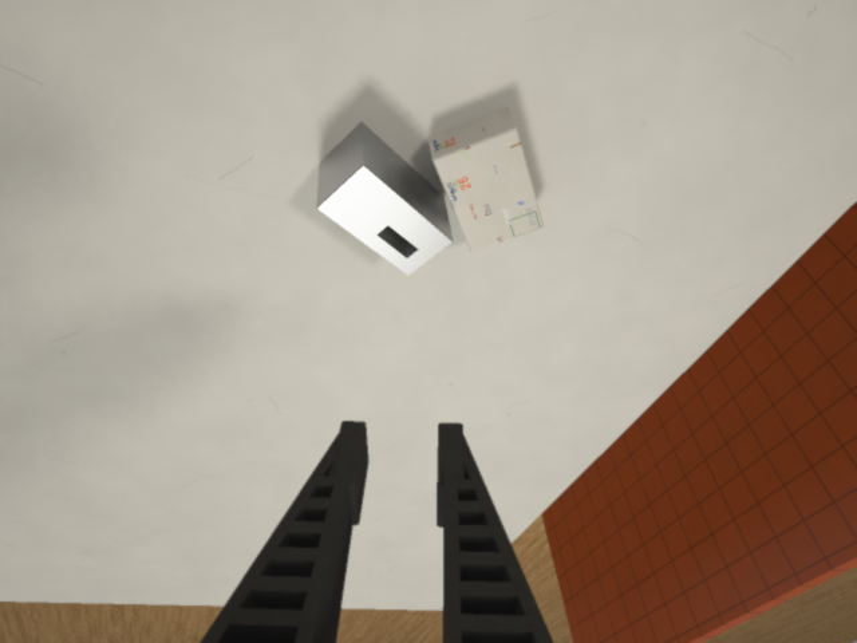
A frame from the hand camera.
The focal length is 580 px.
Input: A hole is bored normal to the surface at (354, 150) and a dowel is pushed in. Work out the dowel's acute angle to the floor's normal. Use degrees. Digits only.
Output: 90
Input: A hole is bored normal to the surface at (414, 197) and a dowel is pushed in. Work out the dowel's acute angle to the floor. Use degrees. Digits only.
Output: 1
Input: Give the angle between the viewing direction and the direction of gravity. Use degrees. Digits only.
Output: 46
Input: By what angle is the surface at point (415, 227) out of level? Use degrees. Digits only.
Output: 0
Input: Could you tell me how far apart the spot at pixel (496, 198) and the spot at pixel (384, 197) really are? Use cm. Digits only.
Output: 7
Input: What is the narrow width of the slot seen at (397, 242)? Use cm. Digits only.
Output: 1
